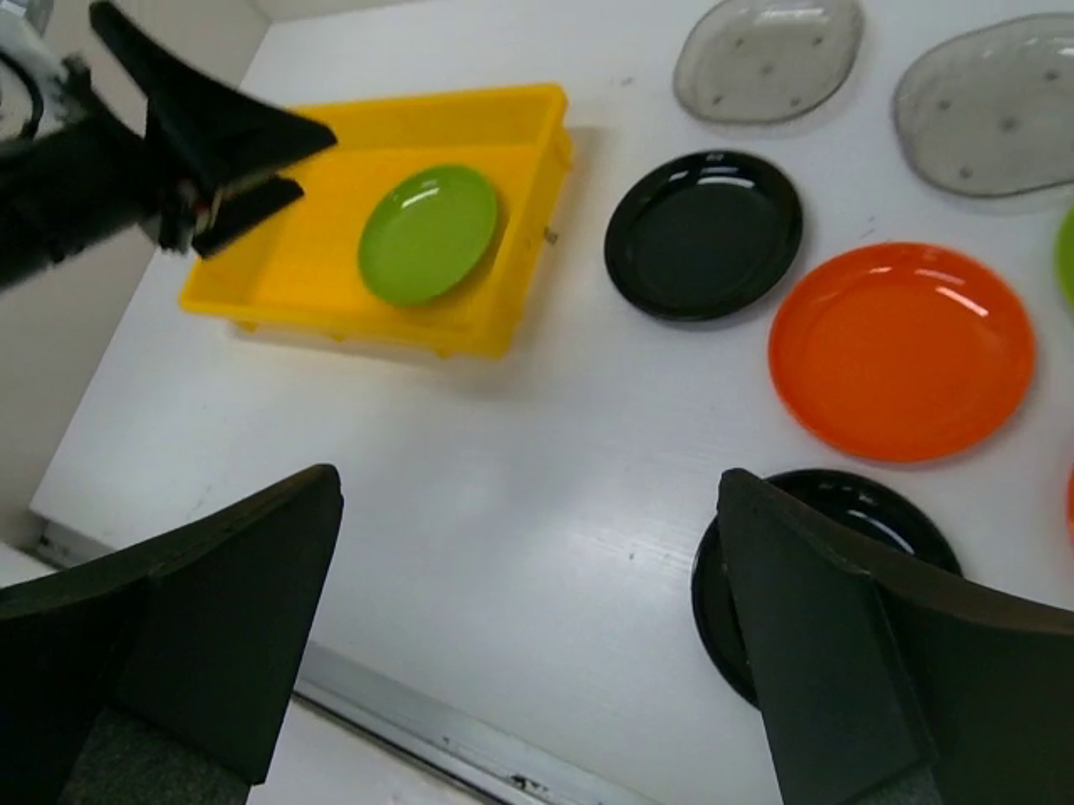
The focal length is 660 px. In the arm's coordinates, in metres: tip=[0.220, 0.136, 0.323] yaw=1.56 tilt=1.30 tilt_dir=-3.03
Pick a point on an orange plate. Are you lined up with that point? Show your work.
Orange plate: pixel (900, 344)
Going straight down, the gripper lands at: (747, 607)
Error right in the picture ≈ 0.115 m
Error up in the picture ≈ 0.159 m
Picture right, in the arm's axes = (cos(yaw), sin(yaw)) = (cos(1.56), sin(1.56)) = (0.011, 1.000)
Picture up, in the arm's axes = (-sin(yaw), cos(yaw)) = (-1.000, 0.011)
Move = error right × picture right + error up × picture up = 0.115 × (0.011, 1.000) + 0.159 × (-1.000, 0.011) = (-0.158, 0.117) m
New position = tip + move = (0.220, 0.136) + (-0.158, 0.117) = (0.062, 0.253) m
Distance to move = √((-0.158)² + 0.117²) = 0.197 m
Lined up (within 0.02 m)? 0.197 ≥ 0.02, so no
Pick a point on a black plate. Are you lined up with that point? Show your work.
Black plate: pixel (702, 238)
Going straight down, the gripper lands at: (747, 607)
Error right in the picture ≈ -0.002 m
Error up in the picture ≈ 0.272 m
Picture right, in the arm's axes = (cos(yaw), sin(yaw)) = (cos(1.56), sin(1.56)) = (0.011, 1.000)
Picture up, in the arm's axes = (-sin(yaw), cos(yaw)) = (-1.000, 0.011)
Move = error right × picture right + error up × picture up = -0.002 × (0.011, 1.000) + 0.272 × (-1.000, 0.011) = (-0.272, 0.001) m
New position = tip + move = (0.220, 0.136) + (-0.272, 0.001) = (-0.052, 0.137) m
Distance to move = √((-0.272)² + 0.001²) = 0.272 m
Lined up (within 0.02 m)? 0.272 ≥ 0.02, so no
